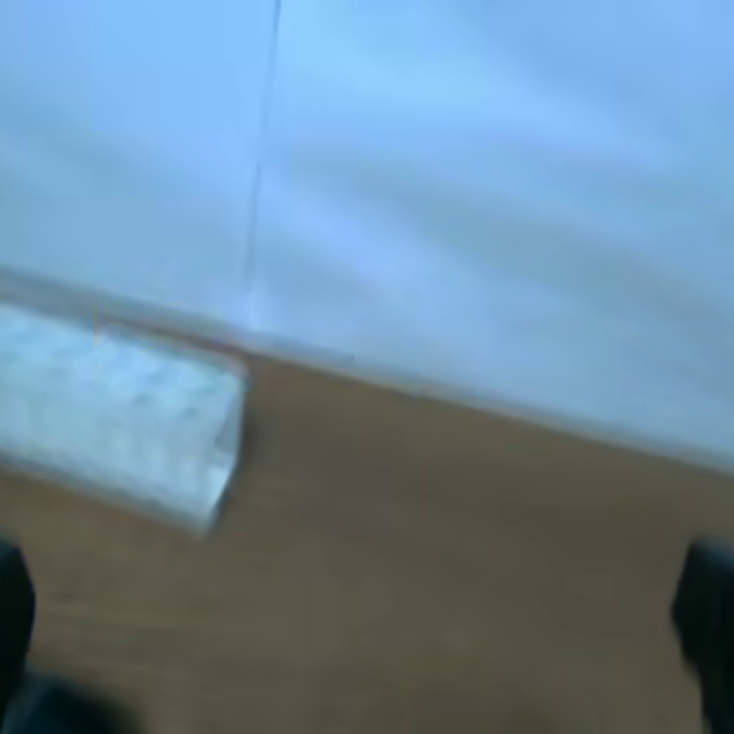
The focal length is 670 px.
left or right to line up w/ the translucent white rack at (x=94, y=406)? Left
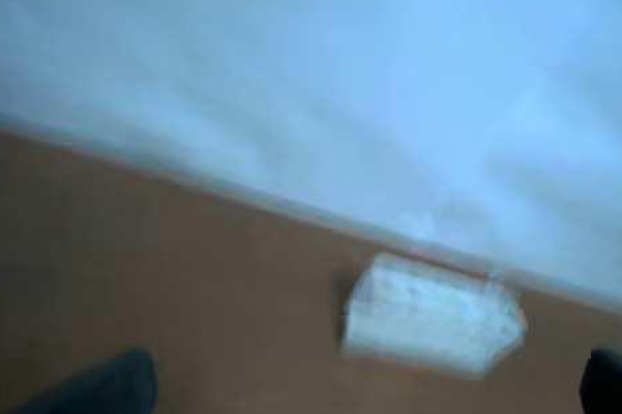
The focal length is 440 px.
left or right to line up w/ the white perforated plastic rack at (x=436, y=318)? Right
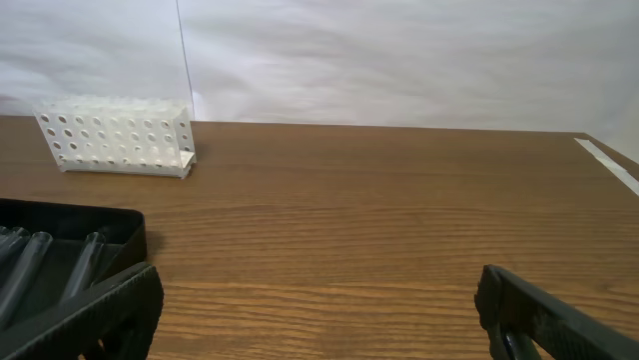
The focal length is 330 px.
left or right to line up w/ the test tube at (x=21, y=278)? Left
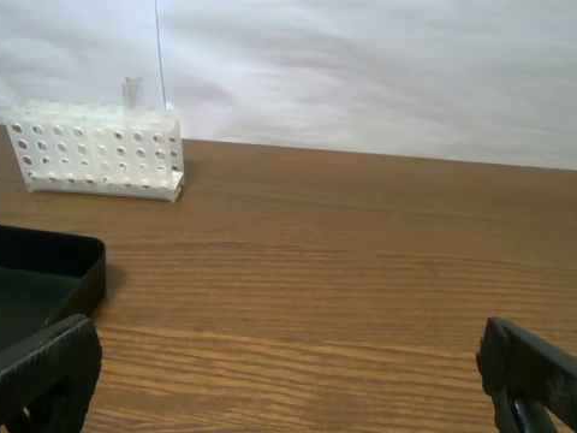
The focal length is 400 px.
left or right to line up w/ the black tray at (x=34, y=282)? Left
